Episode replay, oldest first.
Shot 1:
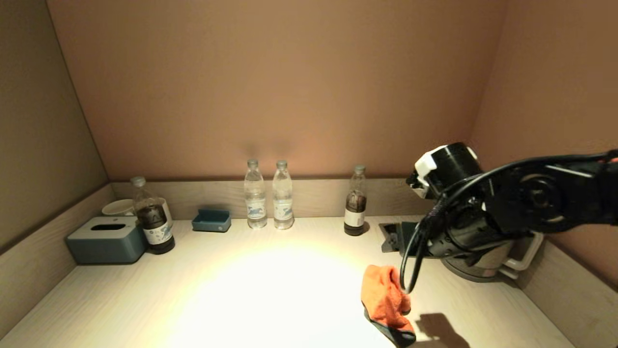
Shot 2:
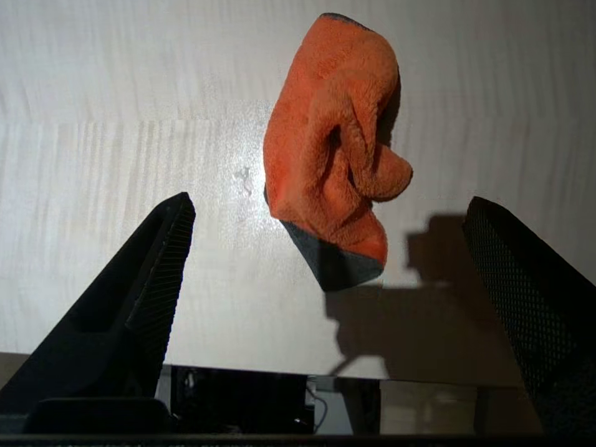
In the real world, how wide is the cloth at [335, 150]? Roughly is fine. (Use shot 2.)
11 centimetres
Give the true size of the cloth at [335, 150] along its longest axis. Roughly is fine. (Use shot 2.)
17 centimetres
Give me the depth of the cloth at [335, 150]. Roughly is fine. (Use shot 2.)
25 centimetres
